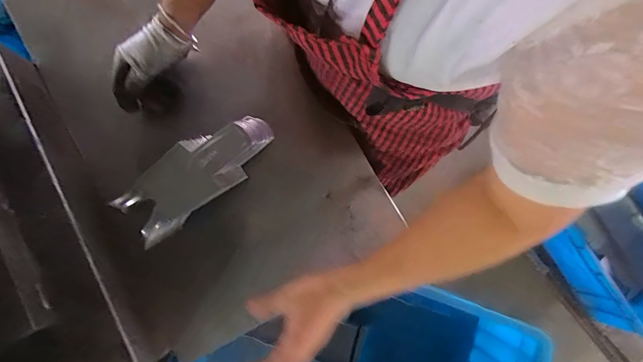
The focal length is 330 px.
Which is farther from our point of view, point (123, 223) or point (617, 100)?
point (123, 223)

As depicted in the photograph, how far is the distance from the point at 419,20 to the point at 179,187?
1.012 feet

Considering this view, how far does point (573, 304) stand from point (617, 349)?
15.1 cm

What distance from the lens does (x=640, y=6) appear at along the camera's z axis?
0.391 ft

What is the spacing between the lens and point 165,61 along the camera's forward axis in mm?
408

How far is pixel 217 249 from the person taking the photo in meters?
0.43

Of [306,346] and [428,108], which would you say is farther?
[428,108]

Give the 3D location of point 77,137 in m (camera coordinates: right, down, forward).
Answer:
(-0.327, -0.058, 0.436)

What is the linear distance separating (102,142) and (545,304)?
1286mm

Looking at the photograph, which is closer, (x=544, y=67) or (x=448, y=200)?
(x=544, y=67)

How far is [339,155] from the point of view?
0.47 metres

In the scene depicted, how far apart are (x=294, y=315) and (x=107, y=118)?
15.40 inches

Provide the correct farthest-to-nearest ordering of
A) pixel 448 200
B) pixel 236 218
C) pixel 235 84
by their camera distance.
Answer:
pixel 235 84 > pixel 236 218 > pixel 448 200

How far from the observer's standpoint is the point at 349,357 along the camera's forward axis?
54.4 centimetres

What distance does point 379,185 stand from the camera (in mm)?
455

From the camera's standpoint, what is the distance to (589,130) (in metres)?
0.17

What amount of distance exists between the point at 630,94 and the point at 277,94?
39.3cm

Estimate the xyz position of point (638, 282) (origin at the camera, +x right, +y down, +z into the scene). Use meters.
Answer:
(0.945, 0.302, 0.971)

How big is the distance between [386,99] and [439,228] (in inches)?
6.25

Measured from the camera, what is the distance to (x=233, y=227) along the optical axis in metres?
0.44

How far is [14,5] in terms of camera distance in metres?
0.46

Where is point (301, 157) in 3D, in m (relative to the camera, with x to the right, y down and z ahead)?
(-0.028, -0.033, 0.462)

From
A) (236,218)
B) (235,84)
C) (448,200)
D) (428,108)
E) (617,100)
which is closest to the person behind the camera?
(617,100)
